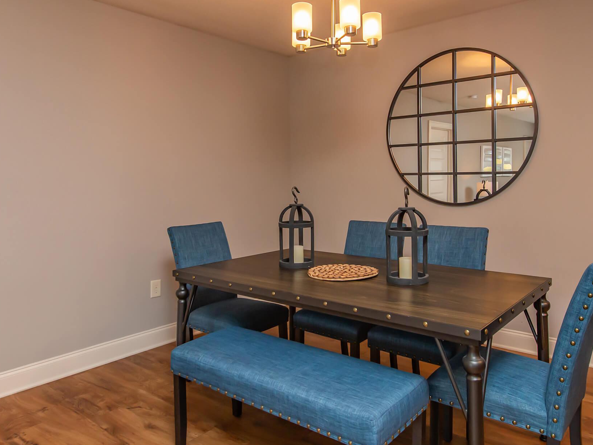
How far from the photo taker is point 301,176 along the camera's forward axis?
14.7ft

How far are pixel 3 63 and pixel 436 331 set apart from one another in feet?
8.84

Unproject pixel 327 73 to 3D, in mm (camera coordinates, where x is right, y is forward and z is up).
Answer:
(276, 4197, 1318)

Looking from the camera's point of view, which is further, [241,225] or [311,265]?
[241,225]

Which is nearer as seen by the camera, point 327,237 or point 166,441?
point 166,441

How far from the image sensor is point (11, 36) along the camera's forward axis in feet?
9.02

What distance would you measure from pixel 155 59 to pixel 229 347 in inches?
89.9

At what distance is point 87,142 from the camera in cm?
310

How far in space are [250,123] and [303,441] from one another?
2.74 m

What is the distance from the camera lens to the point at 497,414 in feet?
5.39

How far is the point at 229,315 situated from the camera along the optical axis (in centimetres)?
266

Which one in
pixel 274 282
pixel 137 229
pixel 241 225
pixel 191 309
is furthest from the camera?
pixel 241 225

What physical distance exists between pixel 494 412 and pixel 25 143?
9.08 ft

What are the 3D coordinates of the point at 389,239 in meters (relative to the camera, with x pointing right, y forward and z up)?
(0.42, 2.14, -0.08)

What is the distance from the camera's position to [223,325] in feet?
8.50

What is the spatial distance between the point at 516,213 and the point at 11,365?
3259 mm

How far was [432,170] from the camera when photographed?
11.7 feet

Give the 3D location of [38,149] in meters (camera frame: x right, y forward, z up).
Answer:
(-1.52, 2.88, 0.44)

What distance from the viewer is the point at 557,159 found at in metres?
3.03

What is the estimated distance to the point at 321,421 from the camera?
1.63 metres

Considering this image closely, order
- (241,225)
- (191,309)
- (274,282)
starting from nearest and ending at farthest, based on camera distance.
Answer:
(274,282) < (191,309) < (241,225)

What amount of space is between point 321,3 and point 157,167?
5.25ft
